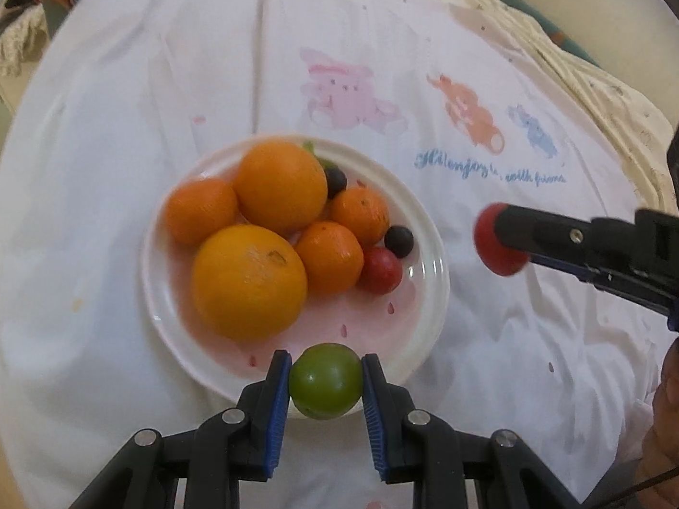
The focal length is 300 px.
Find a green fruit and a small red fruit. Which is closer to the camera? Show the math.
Green fruit: pixel (325, 380), depth ≈ 10.6 cm
Small red fruit: pixel (381, 276), depth ≈ 18.5 cm
Compare the depths: 10.6 < 18.5
Closer: green fruit
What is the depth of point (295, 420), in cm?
15.9
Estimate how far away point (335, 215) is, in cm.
19.1
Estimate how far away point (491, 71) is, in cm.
37.9
